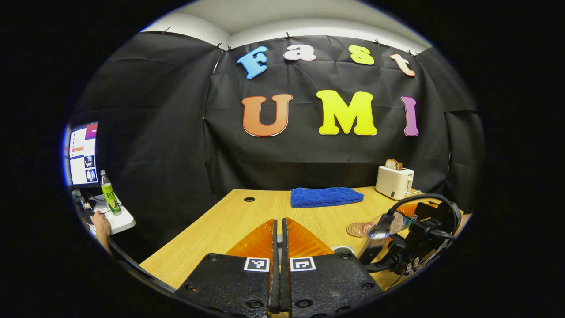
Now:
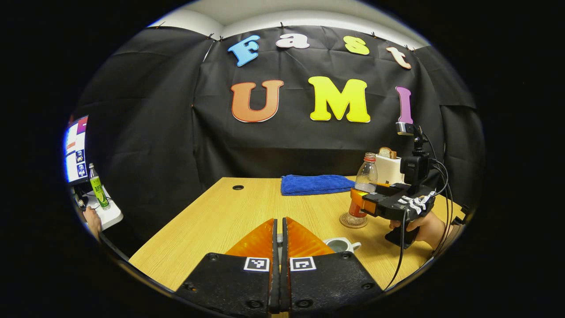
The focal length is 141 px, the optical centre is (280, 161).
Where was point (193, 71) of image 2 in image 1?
[204, 82]
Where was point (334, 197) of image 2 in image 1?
[341, 208]
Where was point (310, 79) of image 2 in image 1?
[318, 93]
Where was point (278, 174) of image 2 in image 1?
[288, 187]
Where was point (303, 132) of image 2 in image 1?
[312, 146]
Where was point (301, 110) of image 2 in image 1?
[310, 124]
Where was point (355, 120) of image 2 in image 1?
[362, 133]
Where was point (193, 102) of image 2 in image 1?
[205, 114]
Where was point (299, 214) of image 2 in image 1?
[308, 225]
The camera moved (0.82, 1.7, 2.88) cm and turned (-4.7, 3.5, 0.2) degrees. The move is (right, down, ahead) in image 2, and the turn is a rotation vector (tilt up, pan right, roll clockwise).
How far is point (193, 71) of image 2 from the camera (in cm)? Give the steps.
Match in image 1: (204, 82)
Lens distortion: too large to triangulate
Depth by eye ~ 62.2 cm
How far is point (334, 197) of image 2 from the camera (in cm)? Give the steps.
Match in image 1: (341, 208)
Lens distortion: too large to triangulate
Depth by eye ~ 51.0 cm
